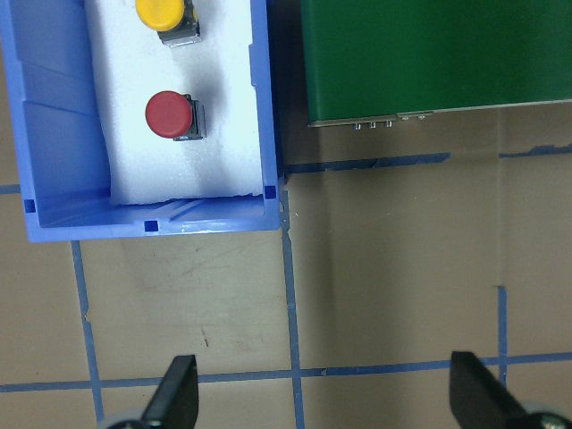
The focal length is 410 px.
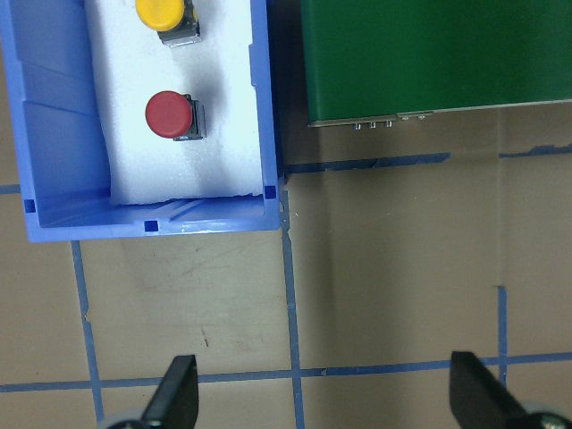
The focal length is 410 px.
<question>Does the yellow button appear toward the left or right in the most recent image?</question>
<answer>left</answer>
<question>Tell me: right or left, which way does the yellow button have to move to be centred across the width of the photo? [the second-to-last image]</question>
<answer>right</answer>
